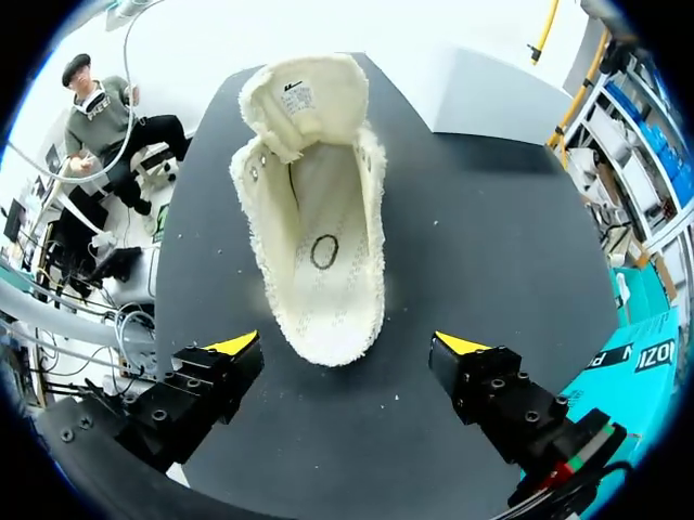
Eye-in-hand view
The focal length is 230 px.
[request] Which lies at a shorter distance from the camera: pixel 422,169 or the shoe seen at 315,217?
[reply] shoe seen at 315,217
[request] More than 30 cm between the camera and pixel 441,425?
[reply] No.
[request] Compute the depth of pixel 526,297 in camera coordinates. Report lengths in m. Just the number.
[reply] 0.188
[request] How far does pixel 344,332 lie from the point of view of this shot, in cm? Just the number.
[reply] 15.1
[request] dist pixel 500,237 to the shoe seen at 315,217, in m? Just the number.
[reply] 0.200
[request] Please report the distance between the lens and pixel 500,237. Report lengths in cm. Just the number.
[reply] 21.4
